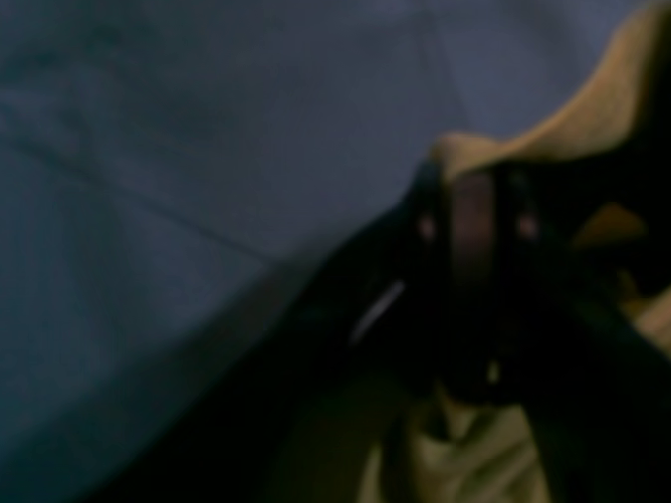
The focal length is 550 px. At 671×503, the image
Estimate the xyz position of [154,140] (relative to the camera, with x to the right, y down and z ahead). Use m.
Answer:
(-0.067, -0.043, 0.232)

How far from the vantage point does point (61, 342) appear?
24.1 cm

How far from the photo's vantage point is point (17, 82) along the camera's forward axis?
9.58 inches

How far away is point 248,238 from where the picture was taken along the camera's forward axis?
22.4cm

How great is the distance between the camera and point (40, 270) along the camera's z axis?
242 mm

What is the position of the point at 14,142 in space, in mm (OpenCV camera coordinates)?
(-120, -42, 244)

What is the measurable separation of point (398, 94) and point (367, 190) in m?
0.039

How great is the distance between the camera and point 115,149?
0.236 metres

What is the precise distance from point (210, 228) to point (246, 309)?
1.35 inches

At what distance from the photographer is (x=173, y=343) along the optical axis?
231 millimetres

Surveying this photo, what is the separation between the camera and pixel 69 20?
0.239 m

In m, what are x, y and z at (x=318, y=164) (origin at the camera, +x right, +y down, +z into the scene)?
(-0.005, -0.034, 0.218)

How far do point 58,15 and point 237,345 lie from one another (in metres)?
0.145

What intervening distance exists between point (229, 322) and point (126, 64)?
0.352 feet

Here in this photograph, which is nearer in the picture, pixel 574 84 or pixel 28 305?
pixel 574 84

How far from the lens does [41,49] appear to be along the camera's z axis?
24.1 centimetres

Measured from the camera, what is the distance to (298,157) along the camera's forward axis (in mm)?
219

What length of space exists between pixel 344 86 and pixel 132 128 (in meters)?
0.083

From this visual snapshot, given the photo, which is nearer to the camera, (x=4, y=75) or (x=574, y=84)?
(x=574, y=84)

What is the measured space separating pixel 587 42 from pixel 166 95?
16.4 centimetres
